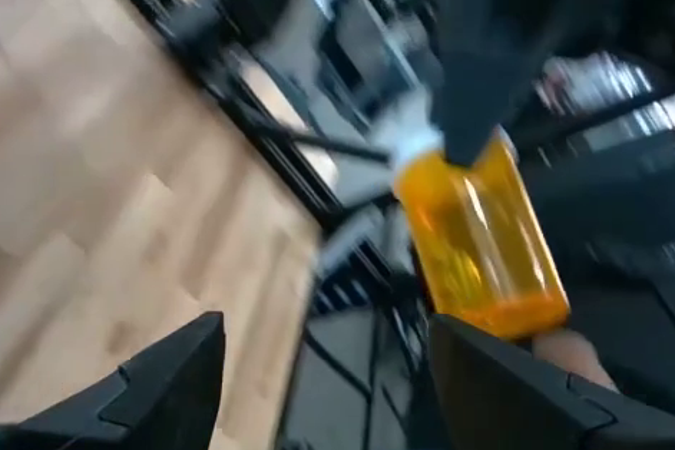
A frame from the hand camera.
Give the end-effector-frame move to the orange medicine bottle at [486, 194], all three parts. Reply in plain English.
You'd move 6.6 centimeters to the right, 1.5 centimeters up and 8.5 centimeters forward.
